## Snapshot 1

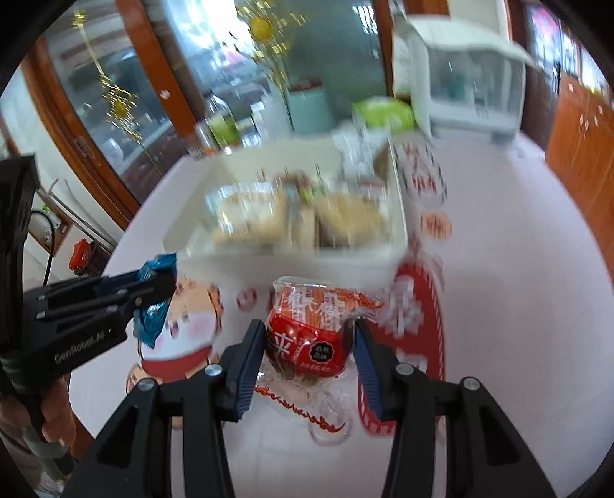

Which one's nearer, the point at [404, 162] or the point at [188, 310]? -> the point at [188, 310]
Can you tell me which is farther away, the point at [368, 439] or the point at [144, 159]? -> the point at [144, 159]
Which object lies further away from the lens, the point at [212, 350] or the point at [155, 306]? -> the point at [212, 350]
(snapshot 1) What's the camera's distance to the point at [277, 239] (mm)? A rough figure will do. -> approx. 284 millimeters
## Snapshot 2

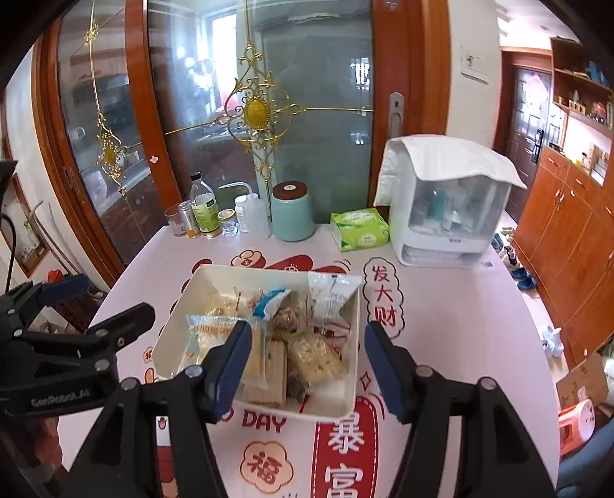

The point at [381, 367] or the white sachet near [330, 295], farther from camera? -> the white sachet near [330, 295]
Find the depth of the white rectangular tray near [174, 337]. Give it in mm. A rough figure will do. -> approx. 352 millimeters
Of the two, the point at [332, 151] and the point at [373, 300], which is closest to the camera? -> the point at [373, 300]
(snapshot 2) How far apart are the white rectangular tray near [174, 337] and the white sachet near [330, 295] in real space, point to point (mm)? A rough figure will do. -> approx. 284 millimeters
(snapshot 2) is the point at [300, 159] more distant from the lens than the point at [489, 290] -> yep
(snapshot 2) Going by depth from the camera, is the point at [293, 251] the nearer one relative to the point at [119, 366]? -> nope
